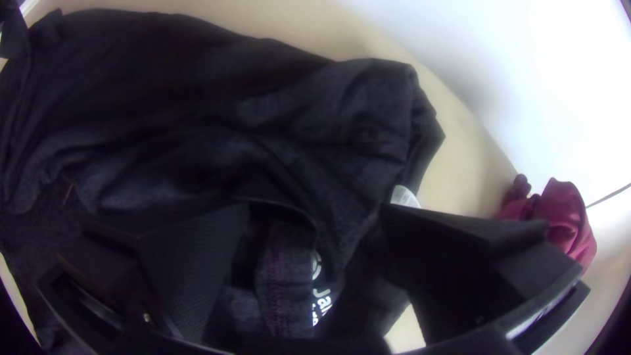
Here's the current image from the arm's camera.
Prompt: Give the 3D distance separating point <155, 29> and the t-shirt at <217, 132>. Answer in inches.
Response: 4.6 inches.

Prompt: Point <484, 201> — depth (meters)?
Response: 0.210 meters.

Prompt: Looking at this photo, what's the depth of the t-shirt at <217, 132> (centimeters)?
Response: 11.5 centimeters.

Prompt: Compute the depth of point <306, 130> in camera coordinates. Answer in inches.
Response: 5.7 inches.

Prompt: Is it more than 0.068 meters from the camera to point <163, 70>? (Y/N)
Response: Y.

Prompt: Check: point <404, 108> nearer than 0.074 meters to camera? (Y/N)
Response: N.

